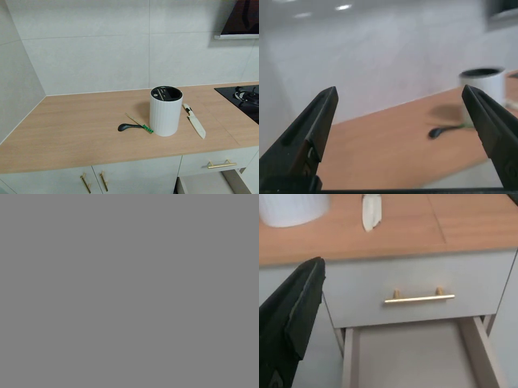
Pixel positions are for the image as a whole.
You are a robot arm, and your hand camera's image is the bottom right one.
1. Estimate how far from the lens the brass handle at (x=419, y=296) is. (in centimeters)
Close to 49.0 cm.
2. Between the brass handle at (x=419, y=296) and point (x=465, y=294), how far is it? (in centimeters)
Close to 8.7 cm.
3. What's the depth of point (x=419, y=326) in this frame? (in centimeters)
Roughly 69.4 cm.
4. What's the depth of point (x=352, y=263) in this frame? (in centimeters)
Somewhere near 42.4 cm.
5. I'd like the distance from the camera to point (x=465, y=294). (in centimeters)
I'd estimate 49.3 cm.
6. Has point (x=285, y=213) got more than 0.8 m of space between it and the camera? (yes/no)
No
